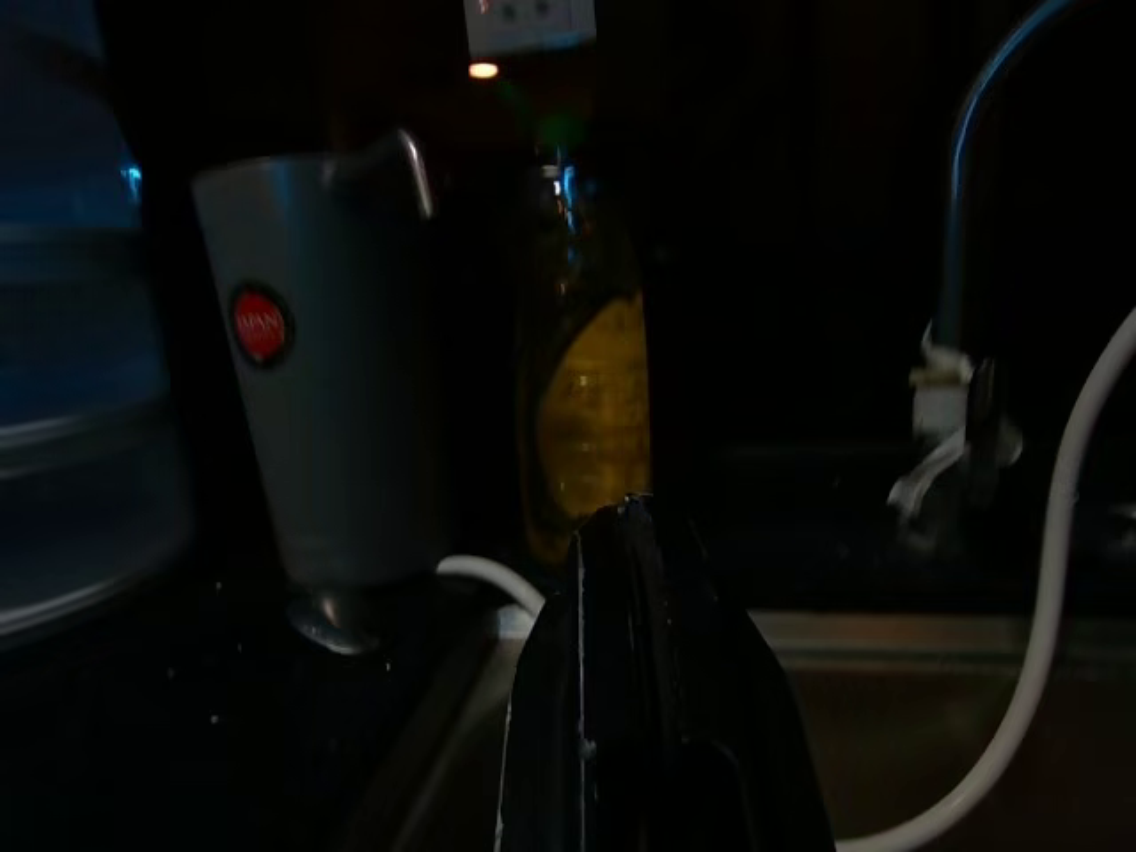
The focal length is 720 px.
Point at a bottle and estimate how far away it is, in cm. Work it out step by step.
Pixel: (581, 380)
Edges: (521, 355), (645, 350)
Apparent span = sqrt((645 - 521)^2 + (355 - 350)^2) = 124 px
Physical span ≈ 7.5 cm
Depth = focal length * physical span / apparent span = 720 * 7.5 / 124 = 43.5 cm
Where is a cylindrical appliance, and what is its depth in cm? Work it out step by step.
Pixel: (316, 235)
Edges: (303, 157), (400, 577)
Apparent span = sqrt((400 - 303)^2 + (577 - 157)^2) = 431 px
Physical span ≈ 23.3 cm
Depth = focal length * physical span / apparent span = 720 * 23.3 / 431 = 38.9 cm
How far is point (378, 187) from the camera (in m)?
0.361
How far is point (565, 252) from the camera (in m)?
0.401
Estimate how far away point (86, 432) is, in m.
0.391
